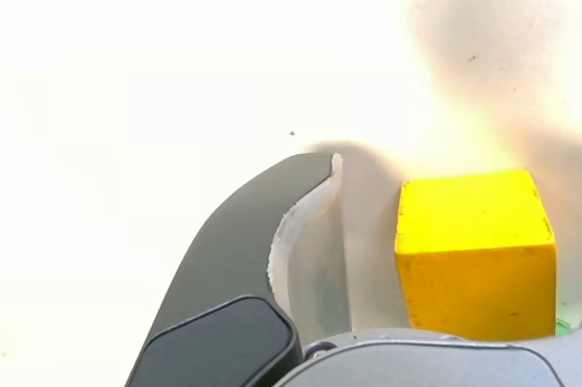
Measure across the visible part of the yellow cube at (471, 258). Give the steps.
Physical size ≈ 3.9 cm
Endpoints: (398, 266), (555, 250)
Apparent size = √((555 - 398)² + (266 - 250)²) = 158 px
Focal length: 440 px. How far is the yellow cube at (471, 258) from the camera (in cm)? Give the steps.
Distance = focal length × physical size / apparent size = 440 × 3.9 / 158 = 10.9 cm
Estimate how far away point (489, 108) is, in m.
0.130
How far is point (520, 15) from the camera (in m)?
0.116
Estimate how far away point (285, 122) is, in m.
0.146
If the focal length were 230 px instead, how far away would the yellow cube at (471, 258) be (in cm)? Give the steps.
Distance = focal length × physical size / apparent size = 230 × 3.9 / 158 = 5.7 cm
